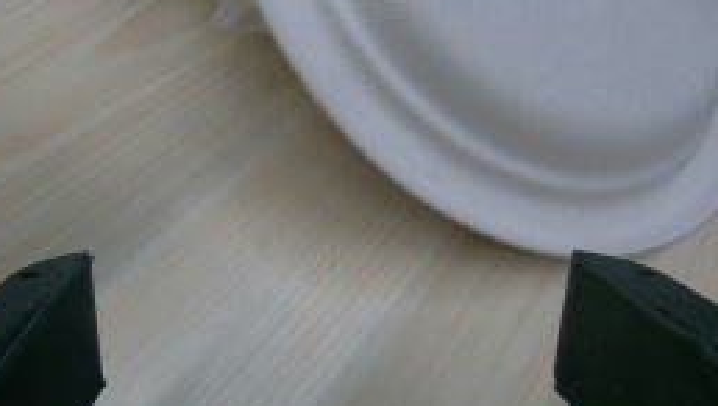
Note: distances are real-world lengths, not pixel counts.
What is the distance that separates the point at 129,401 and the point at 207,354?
1.9 centimetres

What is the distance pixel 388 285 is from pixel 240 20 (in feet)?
0.334

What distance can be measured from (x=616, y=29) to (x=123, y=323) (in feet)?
0.480

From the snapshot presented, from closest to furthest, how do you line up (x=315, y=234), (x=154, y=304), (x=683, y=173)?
(x=154, y=304), (x=315, y=234), (x=683, y=173)

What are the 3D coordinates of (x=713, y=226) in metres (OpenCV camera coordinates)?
(0.099, 0.007, 0.183)

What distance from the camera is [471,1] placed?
14.9cm

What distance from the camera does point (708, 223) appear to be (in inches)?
7.24

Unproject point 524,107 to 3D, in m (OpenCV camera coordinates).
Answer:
(0.038, -0.022, 0.149)

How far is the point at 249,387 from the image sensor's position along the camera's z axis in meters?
0.127

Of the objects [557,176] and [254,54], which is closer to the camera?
[557,176]

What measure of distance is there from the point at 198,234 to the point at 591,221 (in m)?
0.100

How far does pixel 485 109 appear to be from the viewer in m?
0.147

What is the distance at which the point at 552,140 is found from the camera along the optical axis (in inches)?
6.04

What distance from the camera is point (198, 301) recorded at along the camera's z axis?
13.7cm

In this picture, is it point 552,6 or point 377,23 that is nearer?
point 377,23

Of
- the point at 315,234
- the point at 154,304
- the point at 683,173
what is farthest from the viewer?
the point at 683,173

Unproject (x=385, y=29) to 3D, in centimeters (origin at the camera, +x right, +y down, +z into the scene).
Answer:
(0.5, -3.9, 14.1)

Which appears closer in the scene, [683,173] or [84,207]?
[84,207]

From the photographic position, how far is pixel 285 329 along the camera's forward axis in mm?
137

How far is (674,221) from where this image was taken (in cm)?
17.4

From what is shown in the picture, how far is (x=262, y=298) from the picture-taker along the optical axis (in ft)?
0.460

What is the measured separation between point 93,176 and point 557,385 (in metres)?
0.120
